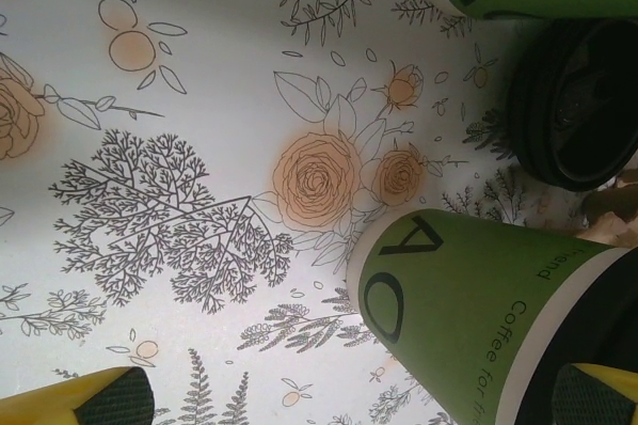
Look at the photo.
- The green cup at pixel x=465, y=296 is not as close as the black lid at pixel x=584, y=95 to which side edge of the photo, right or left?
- right
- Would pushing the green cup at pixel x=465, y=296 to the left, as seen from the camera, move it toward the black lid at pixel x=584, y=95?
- no
